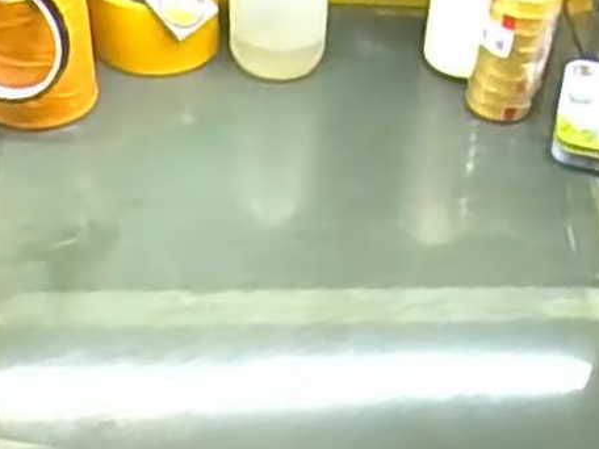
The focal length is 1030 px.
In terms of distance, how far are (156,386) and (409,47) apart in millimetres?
364

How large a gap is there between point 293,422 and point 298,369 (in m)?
0.033

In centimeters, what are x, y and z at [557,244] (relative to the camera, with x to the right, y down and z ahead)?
(16.7, 1.3, 65.9)

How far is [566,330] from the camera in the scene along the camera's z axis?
1.923ft

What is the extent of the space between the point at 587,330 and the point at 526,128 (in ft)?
0.659

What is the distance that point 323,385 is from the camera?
0.563 m

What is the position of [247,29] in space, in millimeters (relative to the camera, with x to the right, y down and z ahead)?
(-37, -142, 756)

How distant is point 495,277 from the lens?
2.080 ft

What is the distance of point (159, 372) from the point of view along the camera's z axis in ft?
1.878

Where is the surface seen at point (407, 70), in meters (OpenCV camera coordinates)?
(0.085, -0.120, 0.806)

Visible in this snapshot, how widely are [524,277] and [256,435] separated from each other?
0.666 ft

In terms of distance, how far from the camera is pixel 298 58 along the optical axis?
0.767 metres

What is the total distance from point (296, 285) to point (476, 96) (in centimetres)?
21.5

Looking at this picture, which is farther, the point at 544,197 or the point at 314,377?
the point at 544,197

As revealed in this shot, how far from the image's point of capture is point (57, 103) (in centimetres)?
71.4

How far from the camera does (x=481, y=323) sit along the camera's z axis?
0.588 meters

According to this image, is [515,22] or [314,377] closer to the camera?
[314,377]

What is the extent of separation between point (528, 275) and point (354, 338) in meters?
0.128

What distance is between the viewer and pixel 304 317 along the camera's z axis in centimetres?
59.8

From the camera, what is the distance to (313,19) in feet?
2.456
